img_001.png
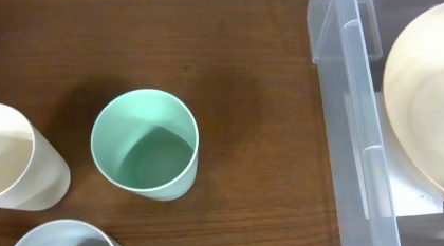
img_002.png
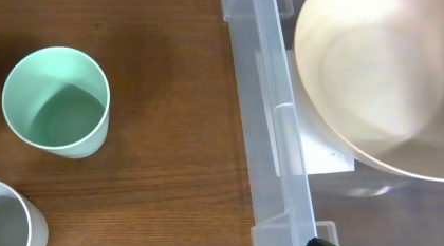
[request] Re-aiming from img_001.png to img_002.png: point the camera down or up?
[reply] Down
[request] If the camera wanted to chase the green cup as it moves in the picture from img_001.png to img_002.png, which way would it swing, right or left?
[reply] Left
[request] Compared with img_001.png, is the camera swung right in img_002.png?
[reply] Yes
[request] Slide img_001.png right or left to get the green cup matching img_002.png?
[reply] Left
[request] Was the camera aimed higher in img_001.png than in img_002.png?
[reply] Yes
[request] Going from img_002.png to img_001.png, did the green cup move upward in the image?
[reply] No
